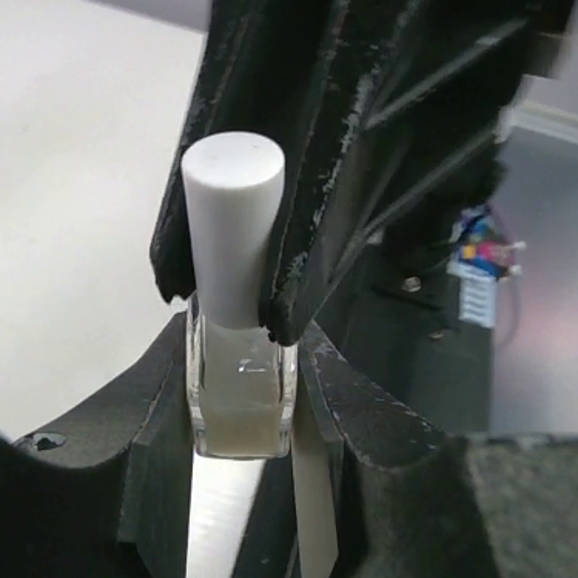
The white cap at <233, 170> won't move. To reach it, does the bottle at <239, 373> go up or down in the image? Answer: Up.
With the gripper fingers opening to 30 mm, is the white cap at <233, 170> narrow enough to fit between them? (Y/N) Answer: Y.
